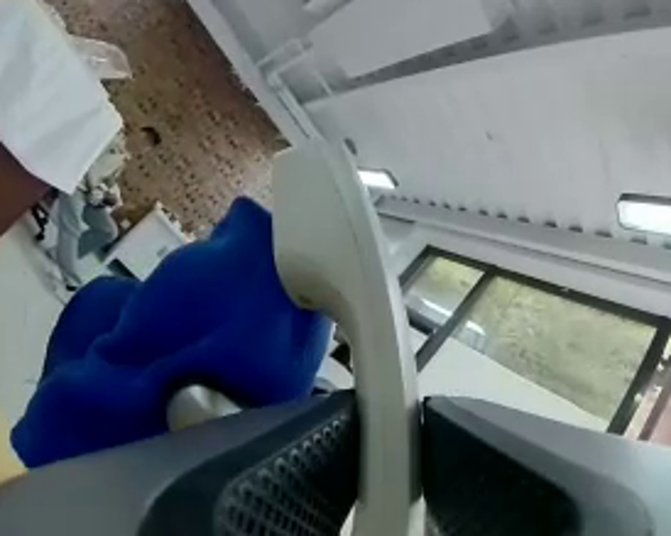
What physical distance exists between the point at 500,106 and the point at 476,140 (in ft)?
1.462

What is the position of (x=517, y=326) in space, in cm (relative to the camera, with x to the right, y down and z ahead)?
(149.7, 51.8, 284.6)

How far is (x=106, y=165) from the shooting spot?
246.1 centimetres

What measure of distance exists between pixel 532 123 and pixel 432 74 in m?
0.745

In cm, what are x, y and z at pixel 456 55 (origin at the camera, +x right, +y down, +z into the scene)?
(76.8, -138.3, 206.9)

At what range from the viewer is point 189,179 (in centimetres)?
389.1

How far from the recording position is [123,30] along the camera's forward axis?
315.5 centimetres

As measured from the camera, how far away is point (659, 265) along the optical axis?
73.04 inches

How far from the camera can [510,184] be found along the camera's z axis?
8.817 ft

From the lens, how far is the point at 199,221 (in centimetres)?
405.7

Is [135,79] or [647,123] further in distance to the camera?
[135,79]

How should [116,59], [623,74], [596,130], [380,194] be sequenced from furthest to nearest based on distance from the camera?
[380,194]
[596,130]
[623,74]
[116,59]

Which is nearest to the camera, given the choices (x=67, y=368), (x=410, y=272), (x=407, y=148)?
(x=67, y=368)

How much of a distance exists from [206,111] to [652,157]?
13.401 ft

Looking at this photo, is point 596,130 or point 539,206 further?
point 539,206

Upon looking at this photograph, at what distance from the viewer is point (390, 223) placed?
170.31 inches

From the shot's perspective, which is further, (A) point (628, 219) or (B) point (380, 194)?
(B) point (380, 194)

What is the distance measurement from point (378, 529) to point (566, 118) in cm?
240.3

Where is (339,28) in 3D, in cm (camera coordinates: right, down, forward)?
(-0.9, -163.4, 221.7)

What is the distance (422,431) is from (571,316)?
121.66 inches

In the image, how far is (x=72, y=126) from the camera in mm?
714

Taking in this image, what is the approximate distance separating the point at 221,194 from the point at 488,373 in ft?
10.846

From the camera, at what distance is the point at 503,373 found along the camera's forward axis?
8.818 ft
